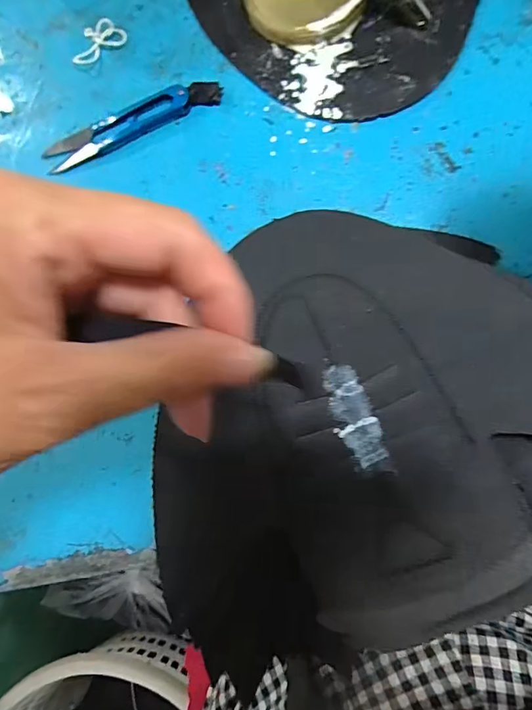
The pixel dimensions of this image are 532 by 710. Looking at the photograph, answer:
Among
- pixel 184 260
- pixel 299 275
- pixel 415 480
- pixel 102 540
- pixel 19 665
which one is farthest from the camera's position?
pixel 19 665

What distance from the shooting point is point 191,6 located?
30.3 cm

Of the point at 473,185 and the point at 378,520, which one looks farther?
the point at 473,185

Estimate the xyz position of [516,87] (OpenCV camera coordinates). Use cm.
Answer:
(15.6, -16.6, 27.3)

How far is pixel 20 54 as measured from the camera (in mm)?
315

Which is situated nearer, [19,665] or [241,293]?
[241,293]

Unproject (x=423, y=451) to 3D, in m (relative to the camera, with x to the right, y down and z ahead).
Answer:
(0.065, 0.040, 0.181)

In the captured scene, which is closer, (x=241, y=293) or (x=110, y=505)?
(x=241, y=293)

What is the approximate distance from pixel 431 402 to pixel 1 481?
260 millimetres

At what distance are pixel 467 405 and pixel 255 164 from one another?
0.20 metres

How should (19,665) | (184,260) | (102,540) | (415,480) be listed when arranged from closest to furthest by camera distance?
(184,260) → (415,480) → (102,540) → (19,665)

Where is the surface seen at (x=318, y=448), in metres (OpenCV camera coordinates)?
(0.023, 0.040, 0.190)

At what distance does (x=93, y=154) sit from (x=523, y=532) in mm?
324

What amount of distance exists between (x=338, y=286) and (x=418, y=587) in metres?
0.13

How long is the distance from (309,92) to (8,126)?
21.1cm

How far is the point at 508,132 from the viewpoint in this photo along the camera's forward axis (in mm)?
271

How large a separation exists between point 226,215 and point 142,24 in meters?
0.15

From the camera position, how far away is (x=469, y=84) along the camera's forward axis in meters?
0.28

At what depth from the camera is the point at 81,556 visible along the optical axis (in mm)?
268

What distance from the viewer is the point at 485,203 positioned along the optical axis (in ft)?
0.88

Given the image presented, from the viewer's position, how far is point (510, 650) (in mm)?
240

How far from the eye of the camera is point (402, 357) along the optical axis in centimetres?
19.2

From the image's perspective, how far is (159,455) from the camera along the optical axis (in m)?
0.19
